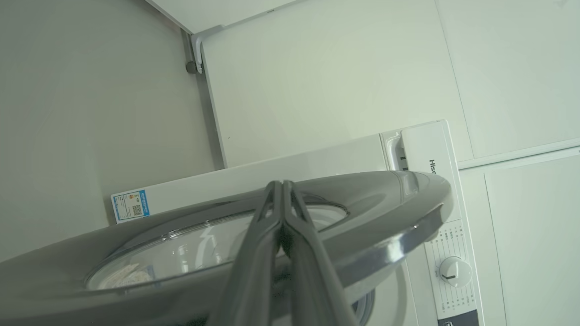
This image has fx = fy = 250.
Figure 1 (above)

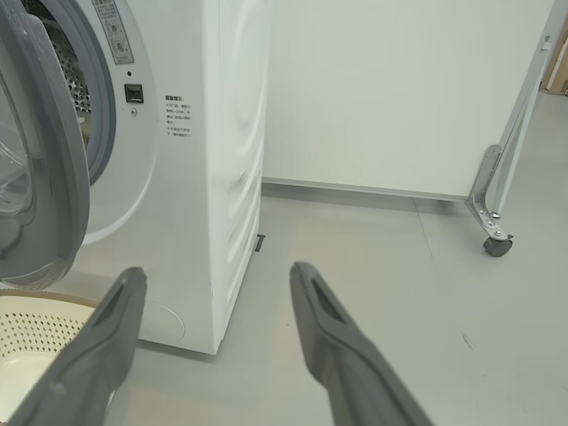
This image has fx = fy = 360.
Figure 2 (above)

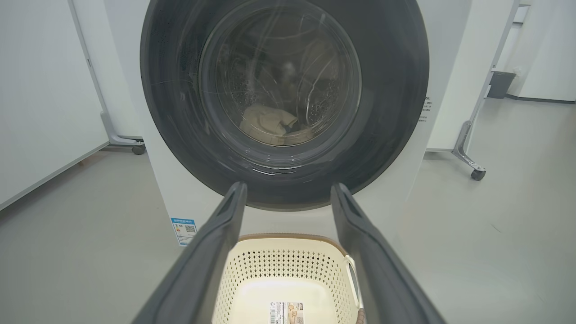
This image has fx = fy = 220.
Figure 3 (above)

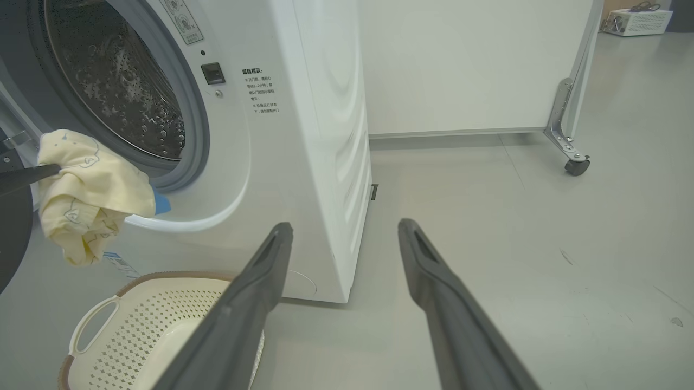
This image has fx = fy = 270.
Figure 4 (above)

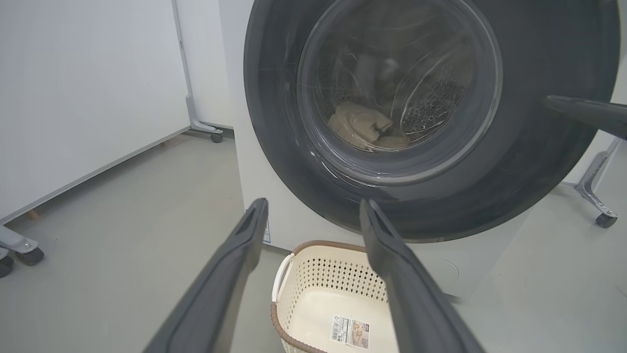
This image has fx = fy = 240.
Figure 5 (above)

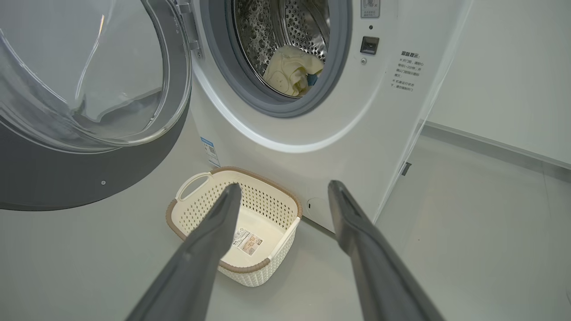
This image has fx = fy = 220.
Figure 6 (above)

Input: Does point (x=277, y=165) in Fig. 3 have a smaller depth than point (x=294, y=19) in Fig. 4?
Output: no
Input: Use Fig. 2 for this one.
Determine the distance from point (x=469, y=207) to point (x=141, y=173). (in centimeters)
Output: 98.8 cm
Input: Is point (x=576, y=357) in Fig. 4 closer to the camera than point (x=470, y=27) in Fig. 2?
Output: yes
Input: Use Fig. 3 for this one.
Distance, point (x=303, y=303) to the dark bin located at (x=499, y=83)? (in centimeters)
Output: 358.0 cm
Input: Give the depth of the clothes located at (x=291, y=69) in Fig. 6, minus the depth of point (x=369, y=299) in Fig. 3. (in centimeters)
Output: 51.7 cm
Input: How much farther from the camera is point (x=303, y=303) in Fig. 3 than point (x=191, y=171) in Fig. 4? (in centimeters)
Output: 12.2 cm
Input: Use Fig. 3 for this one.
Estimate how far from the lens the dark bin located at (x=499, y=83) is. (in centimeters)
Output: 261.2 cm
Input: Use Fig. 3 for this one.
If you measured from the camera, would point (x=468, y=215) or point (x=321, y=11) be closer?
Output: point (x=321, y=11)
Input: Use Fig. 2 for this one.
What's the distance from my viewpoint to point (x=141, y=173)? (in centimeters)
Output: 47.5 cm
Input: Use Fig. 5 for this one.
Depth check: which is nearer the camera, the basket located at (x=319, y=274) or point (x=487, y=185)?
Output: point (x=487, y=185)
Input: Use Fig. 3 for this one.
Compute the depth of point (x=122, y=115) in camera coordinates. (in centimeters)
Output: 123.4 cm
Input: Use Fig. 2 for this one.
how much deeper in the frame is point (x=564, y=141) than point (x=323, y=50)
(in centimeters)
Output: 91.4 cm
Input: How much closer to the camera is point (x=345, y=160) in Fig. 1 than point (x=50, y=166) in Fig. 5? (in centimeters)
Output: 25.5 cm
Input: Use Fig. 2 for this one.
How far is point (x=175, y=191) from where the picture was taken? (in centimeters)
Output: 46.5 cm
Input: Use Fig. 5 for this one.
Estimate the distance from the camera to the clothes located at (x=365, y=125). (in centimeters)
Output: 59.6 cm
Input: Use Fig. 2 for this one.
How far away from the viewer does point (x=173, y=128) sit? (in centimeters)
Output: 42.1 cm
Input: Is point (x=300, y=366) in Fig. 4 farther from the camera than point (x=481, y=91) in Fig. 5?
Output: yes
